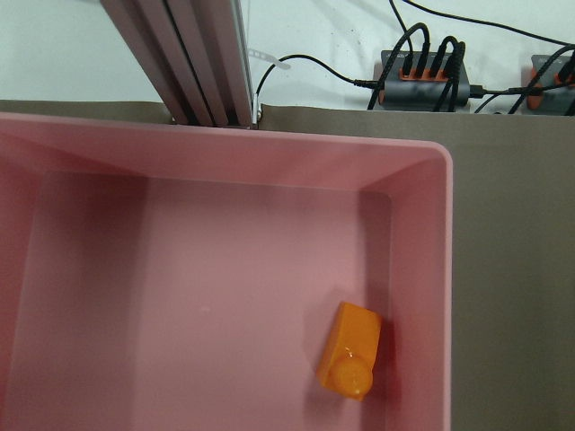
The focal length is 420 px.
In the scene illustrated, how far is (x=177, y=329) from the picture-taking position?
0.337m

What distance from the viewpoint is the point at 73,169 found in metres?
0.351

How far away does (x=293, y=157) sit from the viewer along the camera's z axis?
29.4cm

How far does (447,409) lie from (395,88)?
1.088ft

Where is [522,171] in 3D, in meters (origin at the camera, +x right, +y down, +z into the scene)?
(0.206, -0.038, 0.365)

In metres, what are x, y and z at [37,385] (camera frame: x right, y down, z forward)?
(-0.199, 0.136, 0.327)

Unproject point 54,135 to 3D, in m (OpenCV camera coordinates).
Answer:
(-0.159, -0.054, 0.281)

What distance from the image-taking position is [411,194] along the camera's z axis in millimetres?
314

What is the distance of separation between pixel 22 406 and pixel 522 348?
1.322 ft

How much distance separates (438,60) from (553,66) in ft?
0.456

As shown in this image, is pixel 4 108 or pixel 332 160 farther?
pixel 4 108

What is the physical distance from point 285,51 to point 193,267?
0.292 meters

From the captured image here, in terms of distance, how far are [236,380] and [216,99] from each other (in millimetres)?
217

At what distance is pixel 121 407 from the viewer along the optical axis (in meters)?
0.326

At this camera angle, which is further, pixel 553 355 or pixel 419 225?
pixel 553 355

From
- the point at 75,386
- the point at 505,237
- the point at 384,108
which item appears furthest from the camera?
the point at 384,108

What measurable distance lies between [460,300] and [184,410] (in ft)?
0.789

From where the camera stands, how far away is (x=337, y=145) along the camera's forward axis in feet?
0.870

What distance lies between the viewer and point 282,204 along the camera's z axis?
35.6 centimetres

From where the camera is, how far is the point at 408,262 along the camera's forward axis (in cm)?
31.3

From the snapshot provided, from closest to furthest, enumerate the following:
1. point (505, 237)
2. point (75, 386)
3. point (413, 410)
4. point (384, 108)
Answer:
point (413, 410), point (75, 386), point (505, 237), point (384, 108)

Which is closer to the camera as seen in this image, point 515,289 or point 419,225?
point 419,225

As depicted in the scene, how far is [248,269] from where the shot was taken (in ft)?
1.135
